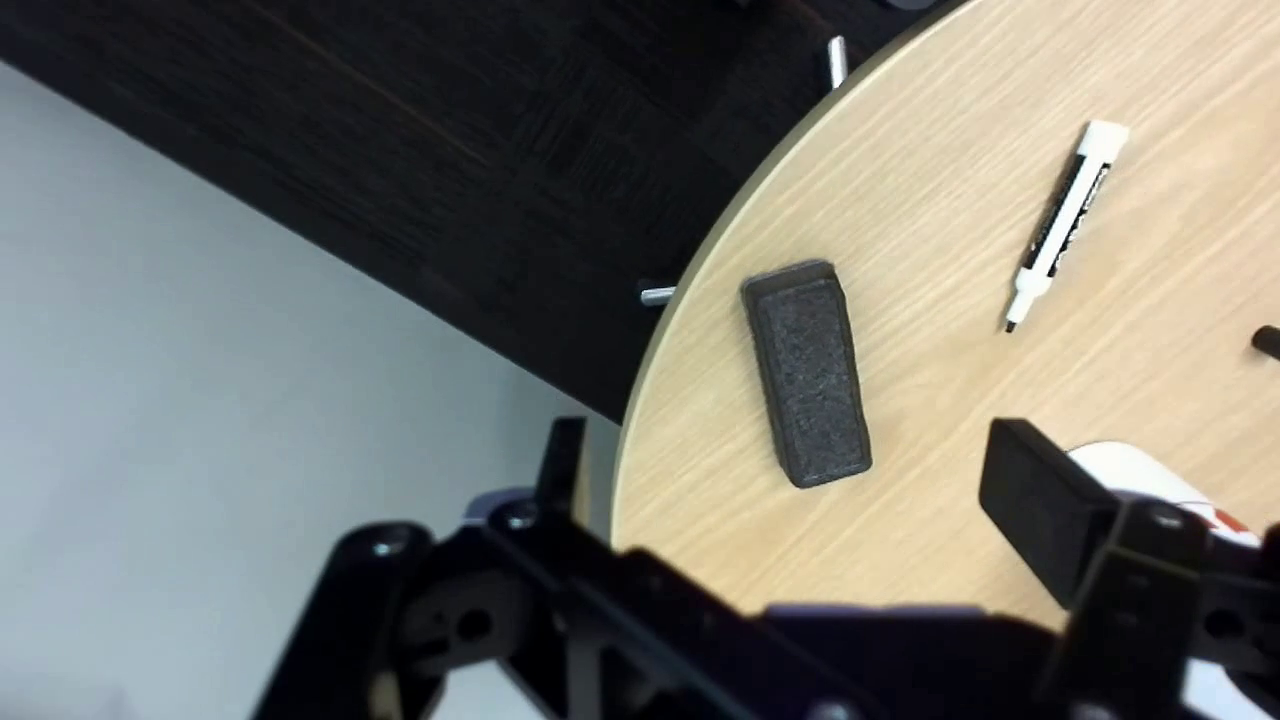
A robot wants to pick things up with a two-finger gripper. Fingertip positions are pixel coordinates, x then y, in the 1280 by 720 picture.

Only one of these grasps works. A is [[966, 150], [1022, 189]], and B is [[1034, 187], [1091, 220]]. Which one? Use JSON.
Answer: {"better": "B", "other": "misses"}

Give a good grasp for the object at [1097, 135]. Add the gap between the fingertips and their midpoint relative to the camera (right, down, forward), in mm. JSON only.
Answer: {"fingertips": [[1021, 221], [1078, 240]], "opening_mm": 37, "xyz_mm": [221, -72, 401]}

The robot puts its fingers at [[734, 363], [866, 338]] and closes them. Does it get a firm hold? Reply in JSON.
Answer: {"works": true}

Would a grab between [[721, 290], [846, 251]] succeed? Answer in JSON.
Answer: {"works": false, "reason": "off_balance"}

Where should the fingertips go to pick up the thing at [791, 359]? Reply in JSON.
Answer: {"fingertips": [[744, 387], [863, 354]]}

